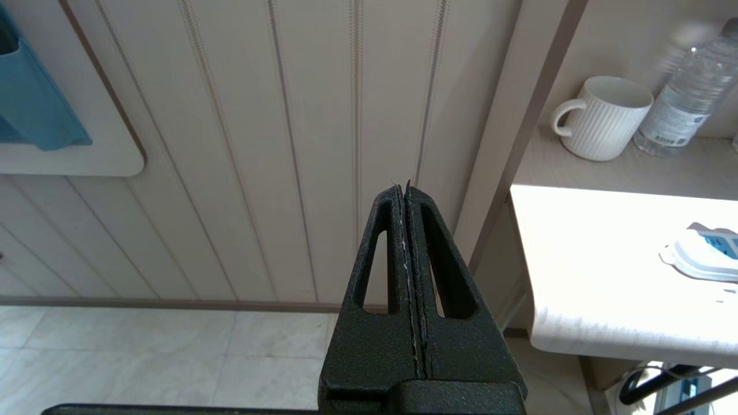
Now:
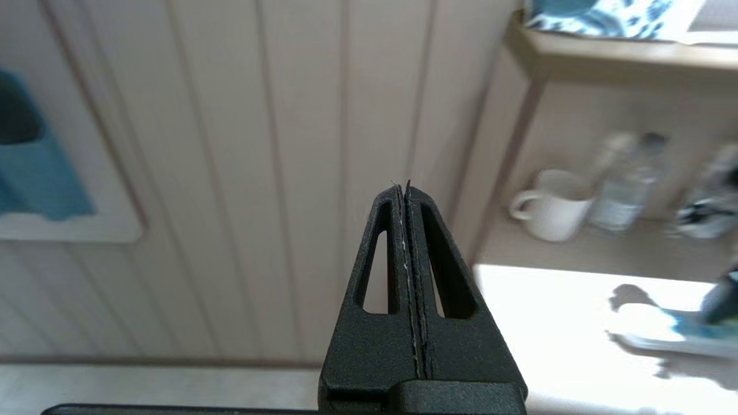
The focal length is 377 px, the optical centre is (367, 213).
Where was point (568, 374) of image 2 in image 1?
[620, 300]
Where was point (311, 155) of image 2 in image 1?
[320, 67]
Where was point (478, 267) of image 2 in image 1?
[512, 190]
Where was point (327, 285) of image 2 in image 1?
[342, 222]
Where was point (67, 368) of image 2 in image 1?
[88, 309]
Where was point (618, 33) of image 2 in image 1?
out of view
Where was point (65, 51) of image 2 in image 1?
out of view
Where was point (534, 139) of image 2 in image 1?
[583, 36]
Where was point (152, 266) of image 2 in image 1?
[158, 202]
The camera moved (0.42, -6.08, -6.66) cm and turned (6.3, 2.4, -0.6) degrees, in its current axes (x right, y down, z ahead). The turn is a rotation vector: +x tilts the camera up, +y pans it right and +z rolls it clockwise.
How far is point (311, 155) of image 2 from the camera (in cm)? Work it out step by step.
Match in image 1: (320, 67)
Lens distortion: small
Without the rotation = (320, 67) rotated by (-6.3, -2.4, 0.6) degrees = (307, 112)
Parallax in y = 112 - 155 = -43 px
Pixels from centre = 112 - 213 = -101 px
Depth = (focal length × move down - pixels from centre × move ahead) / parallax = (377 × (-6.08) - (-101) × (-6.66)) / (-43) = (-2292.16 - 672.66) / (-43) = -2964.82 / (-43) = 68.9 cm
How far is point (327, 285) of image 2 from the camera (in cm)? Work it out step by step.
Match in image 1: (342, 222)
Lens distortion: small
Without the rotation = (342, 222) rotated by (-6.3, -2.4, 0.6) degrees = (325, 264)
Parallax in y = 264 - 285 = -21 px
Pixels from centre = 264 - 213 = 51 px
Depth = (focal length × move down - pixels from centre × move ahead) / parallax = (377 × (-6.08) - 51 × (-6.66)) / (-21) = (-2292.16 - (-339.66)) / (-21) = -1952.5 / (-21) = 93.0 cm
